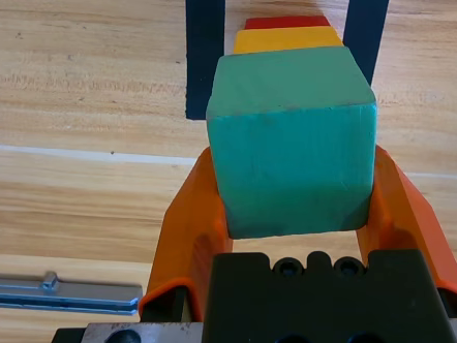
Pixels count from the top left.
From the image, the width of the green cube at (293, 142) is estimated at 40mm.
